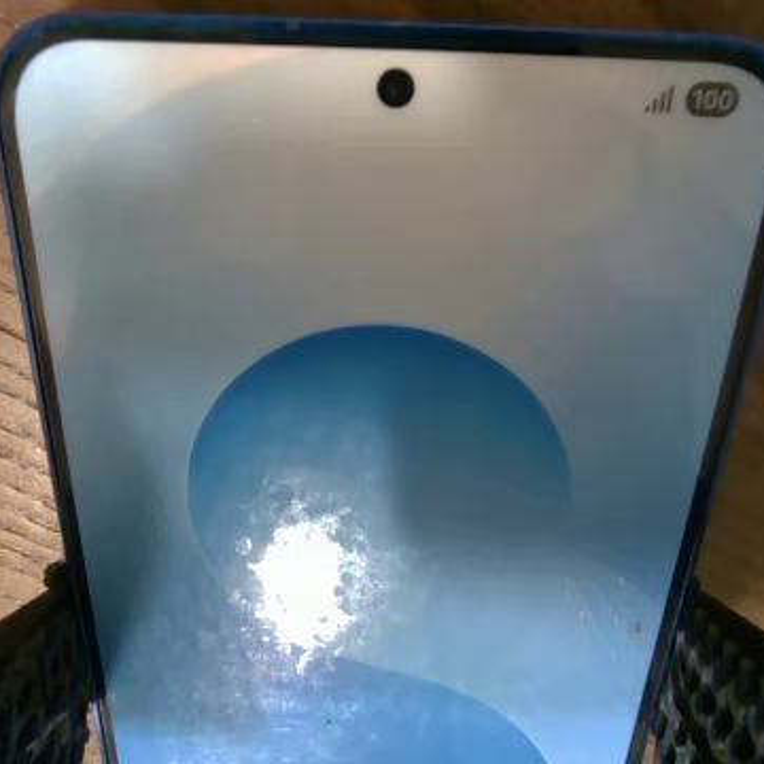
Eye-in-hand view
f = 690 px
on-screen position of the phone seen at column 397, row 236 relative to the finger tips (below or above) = above
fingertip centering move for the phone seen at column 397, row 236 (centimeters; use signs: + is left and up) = -0.3, +5.6
